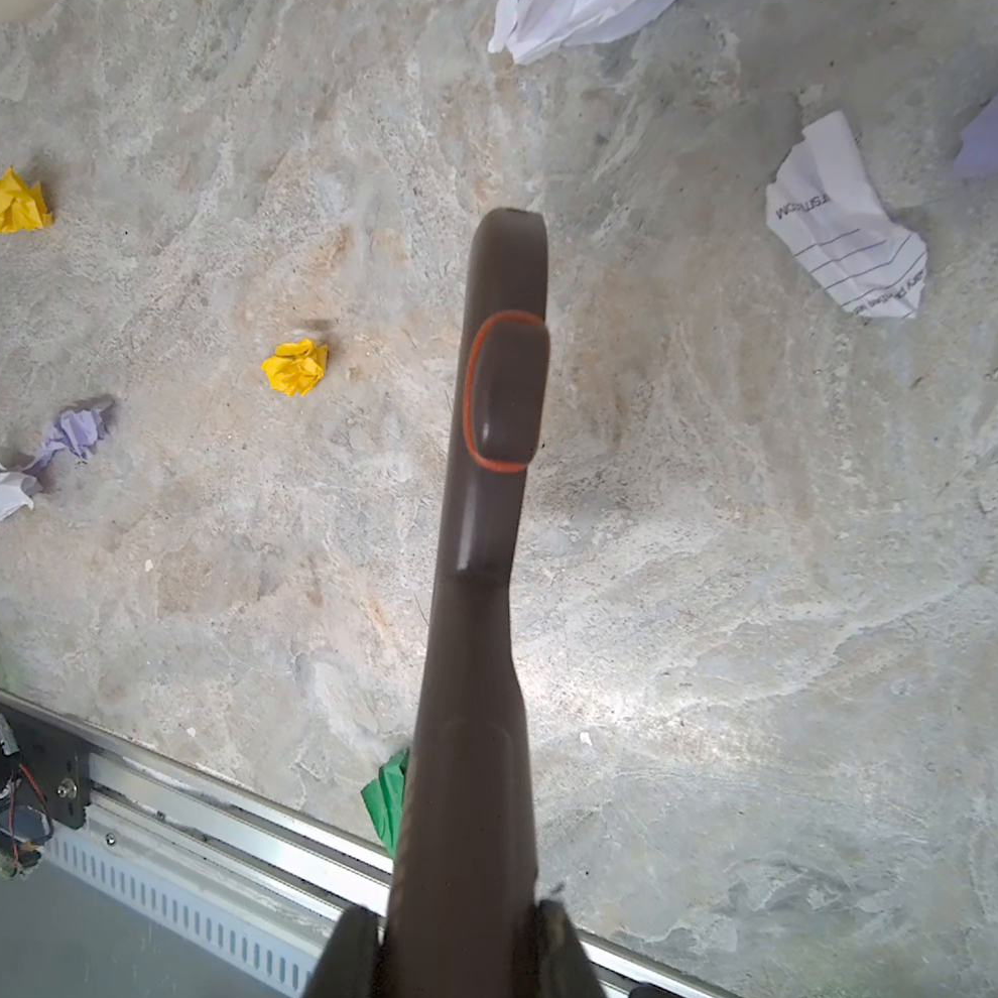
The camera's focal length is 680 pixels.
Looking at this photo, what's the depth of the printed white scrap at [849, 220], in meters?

0.249 m

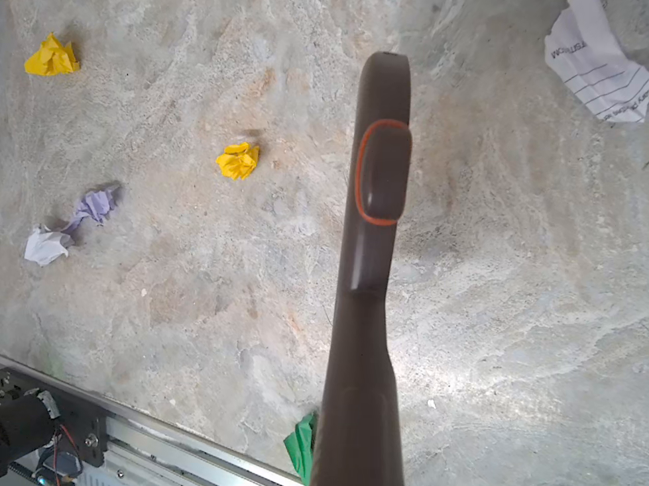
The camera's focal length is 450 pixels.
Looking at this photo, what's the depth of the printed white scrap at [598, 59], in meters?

0.248 m

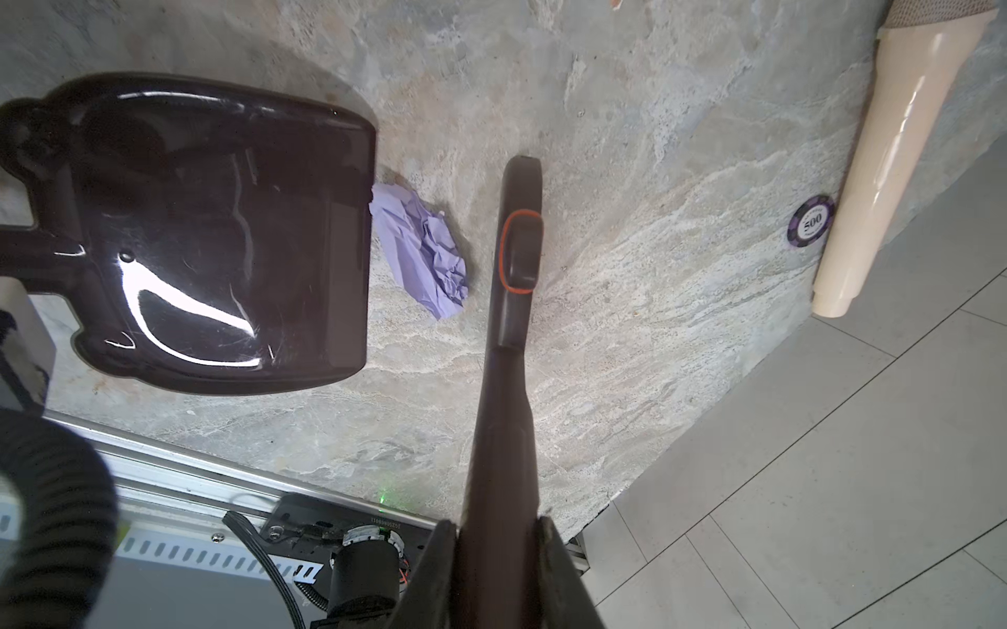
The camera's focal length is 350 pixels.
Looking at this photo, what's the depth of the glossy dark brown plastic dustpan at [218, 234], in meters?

0.200 m

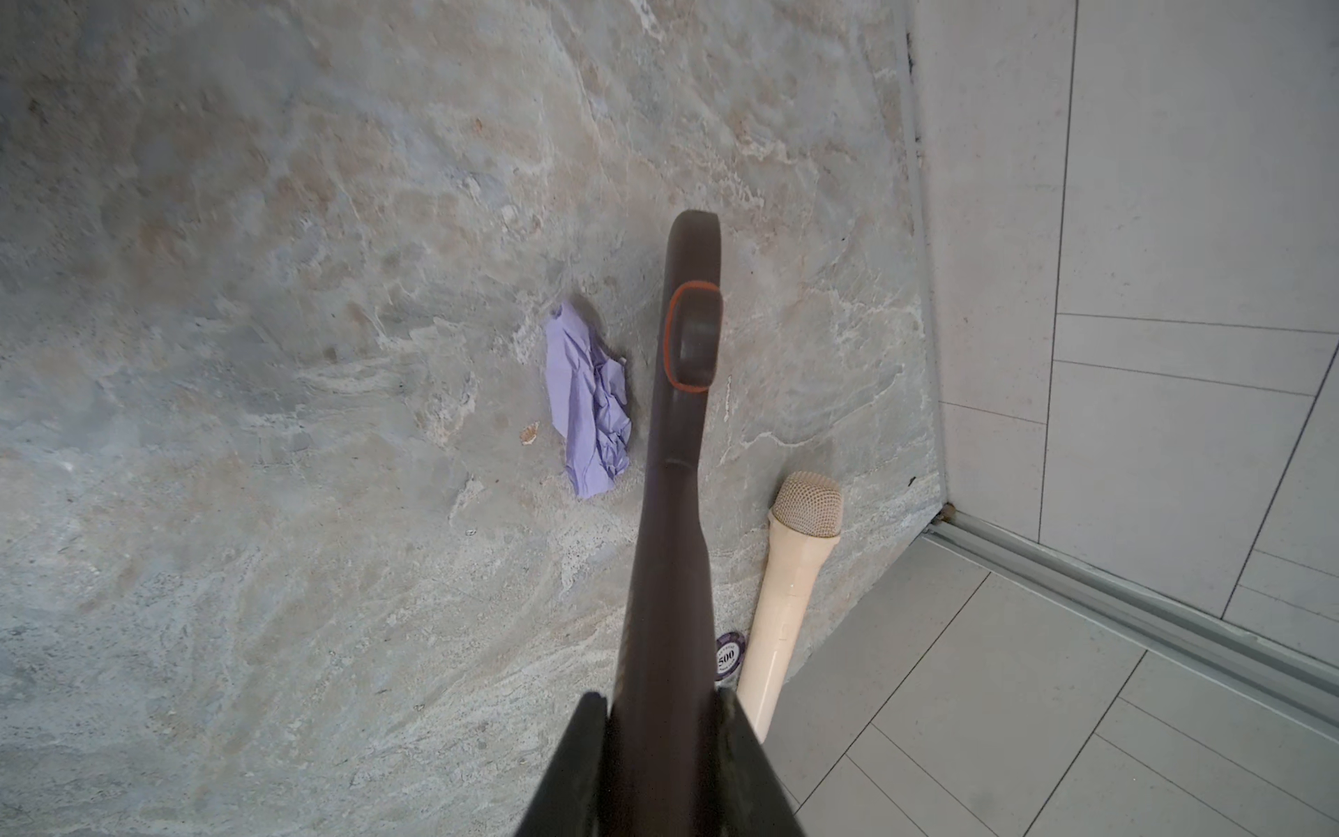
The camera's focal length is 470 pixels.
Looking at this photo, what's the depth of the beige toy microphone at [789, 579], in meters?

0.334 m

